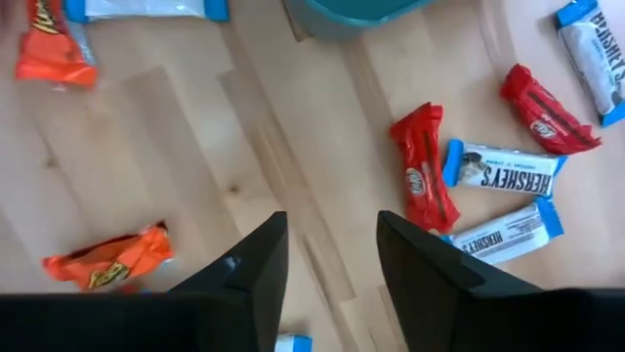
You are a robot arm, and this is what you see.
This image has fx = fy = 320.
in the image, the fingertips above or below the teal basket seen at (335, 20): below
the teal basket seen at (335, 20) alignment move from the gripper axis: left by 0.0cm, then up by 6.9cm
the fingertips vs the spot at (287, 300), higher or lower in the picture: higher
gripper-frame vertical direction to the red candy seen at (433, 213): down
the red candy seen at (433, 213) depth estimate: 21.3cm
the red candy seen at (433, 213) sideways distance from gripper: right by 7.1cm
